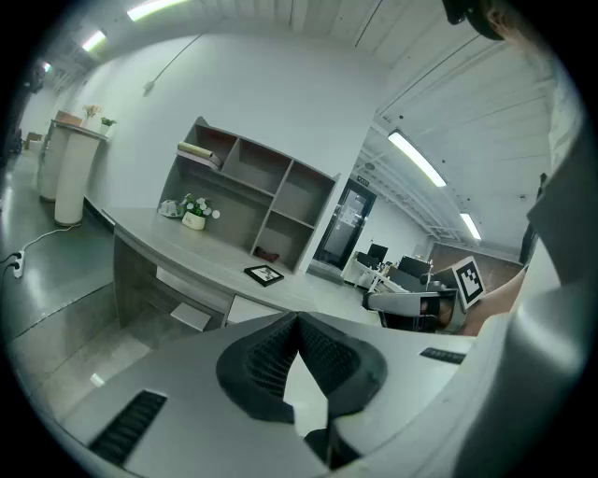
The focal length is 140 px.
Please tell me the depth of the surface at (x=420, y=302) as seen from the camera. 14.6 centimeters
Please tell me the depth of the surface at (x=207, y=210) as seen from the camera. 69.2 centimeters
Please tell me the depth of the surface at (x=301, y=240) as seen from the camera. 87.2 centimeters
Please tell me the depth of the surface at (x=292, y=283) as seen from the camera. 64.4 centimeters
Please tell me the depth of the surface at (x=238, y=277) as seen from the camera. 47.1 centimeters
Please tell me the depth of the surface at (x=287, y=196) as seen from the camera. 81.8 centimeters
